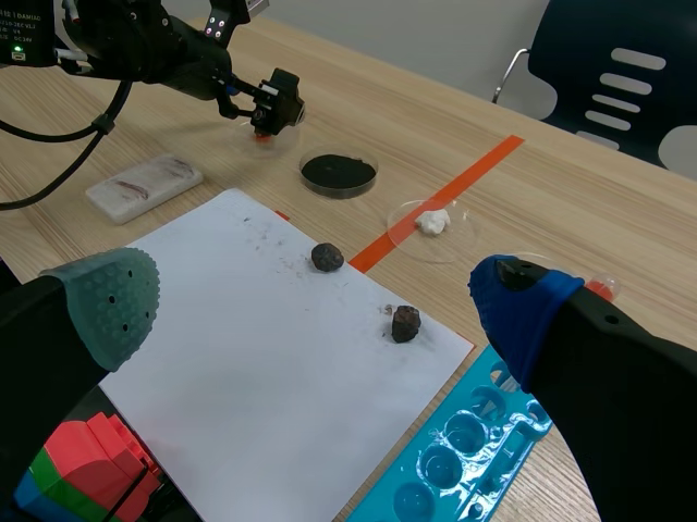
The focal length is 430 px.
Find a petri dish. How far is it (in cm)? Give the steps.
Position in the image: (447, 247)
Edges: (388, 231), (476, 231)
Size in the image = 476 - 388 = 88 px
Real size ~ 9.1 cm
Depth = focal length * real size / size in the image = 430 * 9.1 / 88 = 44.5 cm
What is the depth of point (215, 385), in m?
0.310
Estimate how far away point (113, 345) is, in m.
0.097
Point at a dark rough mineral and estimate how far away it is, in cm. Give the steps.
Position in the image: (405, 320)
Edges: (406, 306), (406, 340)
Size in the image = 340 - 306 = 34 px
Real size ~ 2.7 cm
Depth = focal length * real size / size in the image = 430 * 2.7 / 34 = 34.1 cm
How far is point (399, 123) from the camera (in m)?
0.581
